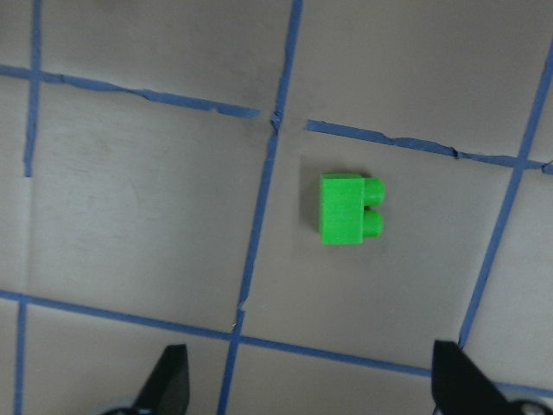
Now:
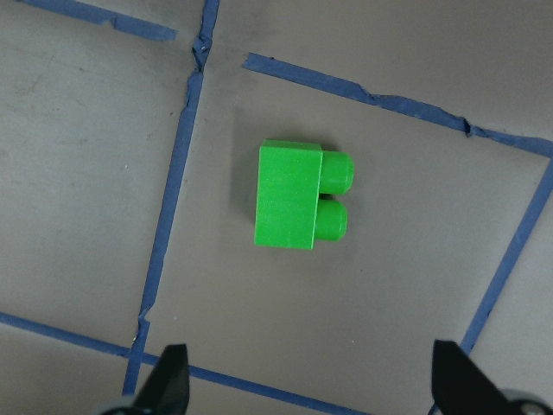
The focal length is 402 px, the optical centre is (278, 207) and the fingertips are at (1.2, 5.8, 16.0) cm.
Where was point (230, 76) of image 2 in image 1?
[296, 135]
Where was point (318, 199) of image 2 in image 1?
[363, 209]
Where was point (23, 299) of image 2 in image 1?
[153, 304]
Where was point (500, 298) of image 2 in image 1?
[493, 267]
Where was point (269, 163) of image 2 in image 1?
[328, 189]
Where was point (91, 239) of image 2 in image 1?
[201, 254]
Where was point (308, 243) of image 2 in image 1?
[358, 240]
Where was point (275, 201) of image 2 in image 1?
[334, 214]
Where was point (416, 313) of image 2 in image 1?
[435, 283]
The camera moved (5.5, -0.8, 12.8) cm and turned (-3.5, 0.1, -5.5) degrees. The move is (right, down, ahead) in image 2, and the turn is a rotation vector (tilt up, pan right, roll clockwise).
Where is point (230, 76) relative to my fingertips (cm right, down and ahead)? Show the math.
Match in image 1: (296, 135)
Lens distortion: small
Without the rotation = (296, 135) rotated by (3.5, -0.1, 5.5) degrees = (304, 111)
Disparity in x = 304 - 230 = 74 px
Pixels from centre = 304 - 278 = 26 px
Depth = (focal length * move right - pixels from centre * move ahead) / disparity = (402 * 5.5 - 26 * 12.8) / 74 = (2211 - 332.8) / 74 = 1878.2 / 74 = 25.4 cm
Right of the camera = (x - centre x) * depth / focal length = (230 - 278) * 25.4 / 402 = -3.0 cm
Down from the camera = (y - centre y) * depth / focal length = (76 - 207) * 25.4 / 402 = -8.3 cm
From the fingertips = (right, down, depth) - fingertips = (-3.0, -8.3, 25.4) - (1.2, 5.8, 16.0) = (-4.2, -14.1, 9.4) cm
Is that point where the fingertips would close? no
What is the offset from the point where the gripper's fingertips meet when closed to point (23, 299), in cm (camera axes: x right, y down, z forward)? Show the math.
Match in image 1: (153, 304)
Lens distortion: small
Without the rotation = (153, 304) rotated by (3.5, -0.1, 5.5) degrees = (146, 266)
Disparity in x = 146 - 23 = 123 px
Pixels from centre = 146 - 278 = -132 px
Depth = (focal length * move right - pixels from centre * move ahead) / disparity = (402 * 5.5 - (-132) * 12.8) / 123 = (2211 - (-1689.6)) / 123 = 3900.6 / 123 = 31.7 cm
Right of the camera = (x - centre x) * depth / focal length = (23 - 278) * 31.7 / 402 = -20.1 cm
Down from the camera = (y - centre y) * depth / focal length = (299 - 207) * 31.7 / 402 = 7.3 cm
From the fingertips = (right, down, depth) - fingertips = (-20.1, 7.3, 31.7) - (1.2, 5.8, 16.0) = (-21.3, 1.5, 15.7) cm
Is that point where the fingertips would close? no
